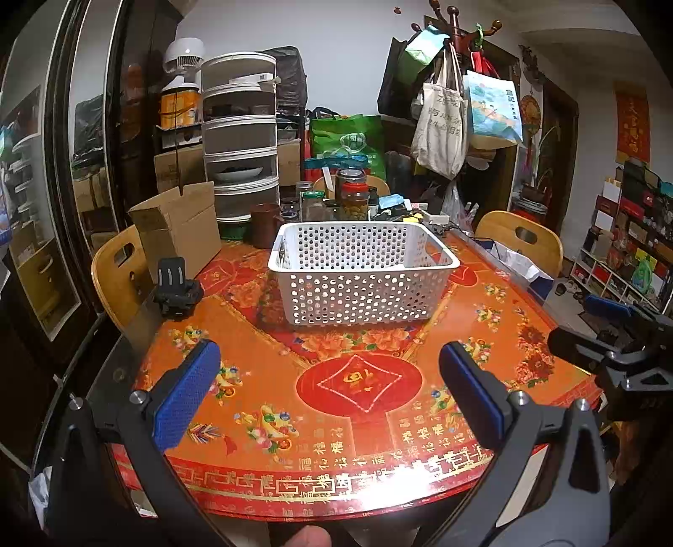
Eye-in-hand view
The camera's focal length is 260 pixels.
What is the distance between the camera and the red table @ column 369, row 425?
Answer: 27.9 centimetres
Compare the depth of the small black clip stand @ column 177, row 290 and the spot at pixel column 156, row 126. Which is farther?
Answer: the spot at pixel column 156, row 126
The spot at pixel column 154, row 359 or the open cardboard box @ column 177, row 227: which one is nearer the camera?
Answer: the spot at pixel column 154, row 359
So which is further, the white basket @ column 357, row 294 or the spot at pixel column 139, row 199?
Answer: the spot at pixel column 139, row 199
Distance, the small black clip stand @ column 177, row 290 to the open cardboard box @ column 177, row 227?
Answer: 14.2 centimetres
Judging from the image, how far is the spot at pixel column 139, row 199 from the spot at pixel column 154, row 359?
Answer: 98.5 centimetres
